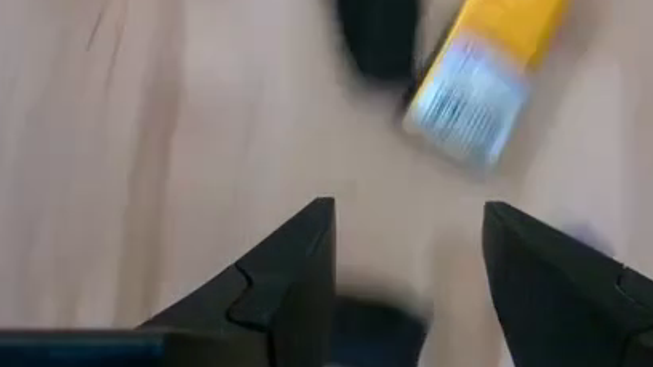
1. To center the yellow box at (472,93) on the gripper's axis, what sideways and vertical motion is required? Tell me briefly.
2.6 centimeters to the right and 1.1 centimeters up.
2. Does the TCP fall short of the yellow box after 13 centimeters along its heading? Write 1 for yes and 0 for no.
0
